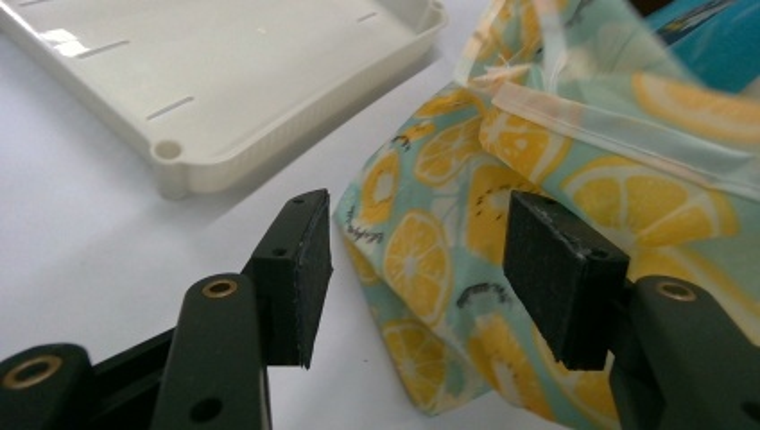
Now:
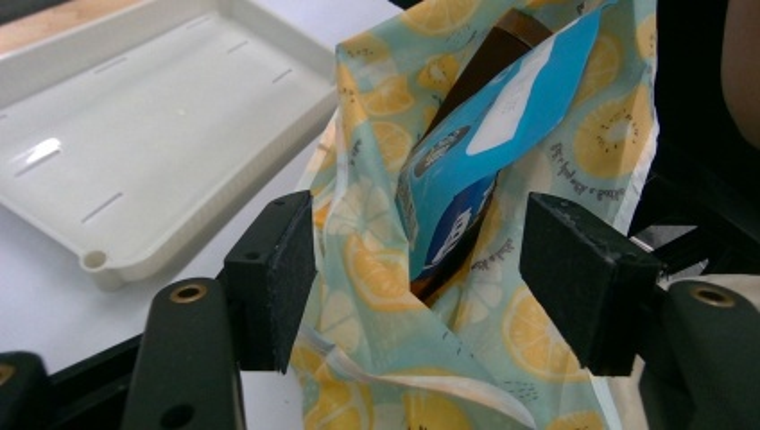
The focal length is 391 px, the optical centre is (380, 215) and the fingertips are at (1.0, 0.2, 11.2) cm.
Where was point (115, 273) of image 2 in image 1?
[186, 175]
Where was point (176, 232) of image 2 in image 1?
[261, 140]
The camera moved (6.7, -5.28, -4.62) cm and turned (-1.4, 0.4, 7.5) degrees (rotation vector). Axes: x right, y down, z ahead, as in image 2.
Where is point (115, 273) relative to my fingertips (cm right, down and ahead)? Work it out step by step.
Same point in image 1: (186, 175)
Lens distortion: small
With the camera's turn undone = (186, 175) rotated by (1.4, -0.4, -7.5) degrees = (178, 191)
Disparity in y = 191 − 273 = -82 px
Pixels from centre = 191 − 215 = -24 px
Depth = (focal length × move down − pixels from centre × move ahead) / disparity = (391 × (-5.28) − (-24) × (-4.62)) / (-82) = (-2064.48 − 110.88) / (-82) = -2175.36 / (-82) = 26.5 cm
Right of the camera ≈ -18.2 cm
Down from the camera ≈ 4.0 cm
Offset = (right, down, depth) − fingertips = (-18.2, 4.0, 26.5) − (1.0, 0.2, 11.2) = (-19.2, 3.8, 15.3) cm
Is that point where the fingertips would close? no
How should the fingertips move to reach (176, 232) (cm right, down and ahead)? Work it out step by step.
Same point in image 1: (261, 140)
Lens distortion: small
With the camera's turn undone = (261, 140) rotated by (1.4, -0.4, -7.5) degrees = (248, 146)
Disparity in y = 146 − 232 = -86 px
Pixels from centre = 146 − 215 = -69 px
Depth = (focal length × move down − pixels from centre × move ahead) / disparity = (391 × (-5.28) − (-69) × (-4.62)) / (-86) = (-2064.48 − 318.78) / (-86) = -2383.26 / (-86) = 27.7 cm
Right of the camera = (x − centre x) × depth / focal length = (176 − 380) × 27.7 / 391 = -14.5 cm
Down from the camera = (y − centre y) × depth / focal length = (232 − 215) × 27.7 / 391 = 1.2 cm
Offset = (right, down, depth) − fingertips = (-14.5, 1.2, 27.7) − (1.0, 0.2, 11.2) = (-15.5, 1.0, 16.5) cm
Is that point where the fingertips would close? no
